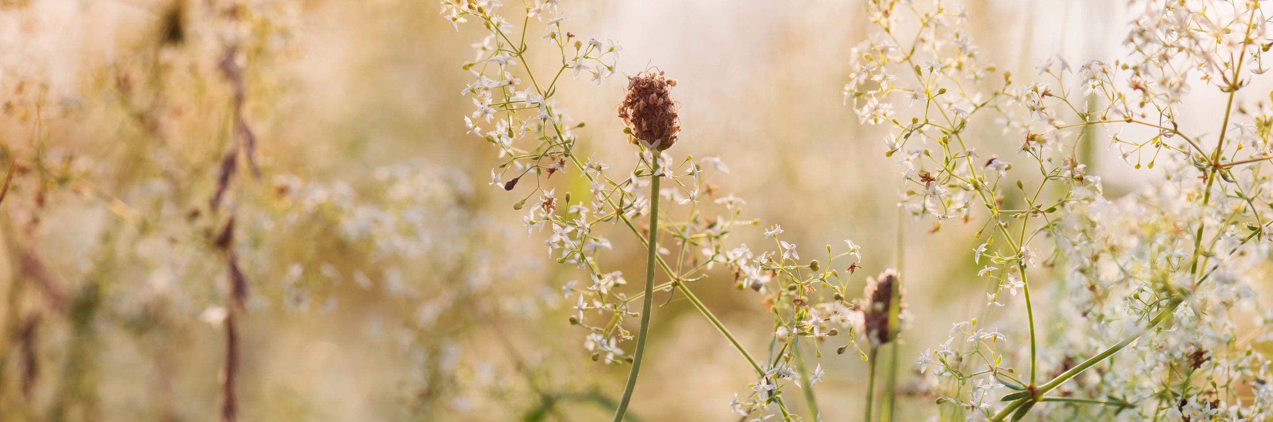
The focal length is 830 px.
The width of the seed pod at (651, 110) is 11 mm.
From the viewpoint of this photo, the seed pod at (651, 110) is 154 mm away.
